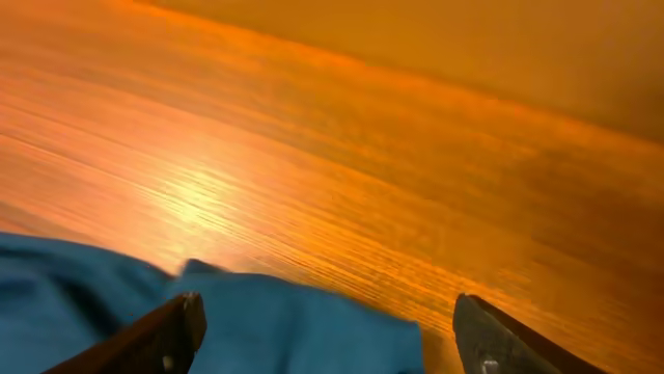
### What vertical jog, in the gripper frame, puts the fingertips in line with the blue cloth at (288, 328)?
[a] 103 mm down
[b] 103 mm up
[a] 103 mm down

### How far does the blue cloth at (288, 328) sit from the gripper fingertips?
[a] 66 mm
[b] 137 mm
[b] 137 mm

